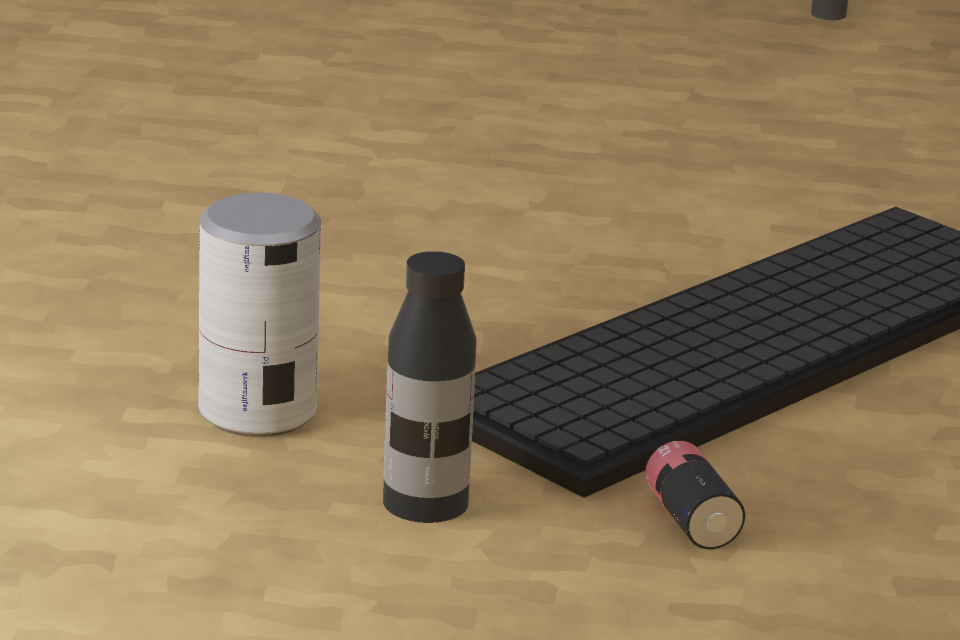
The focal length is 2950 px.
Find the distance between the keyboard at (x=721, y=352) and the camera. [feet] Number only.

6

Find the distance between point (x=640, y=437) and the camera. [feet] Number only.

5

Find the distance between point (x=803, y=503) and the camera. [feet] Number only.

5

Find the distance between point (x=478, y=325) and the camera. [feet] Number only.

6

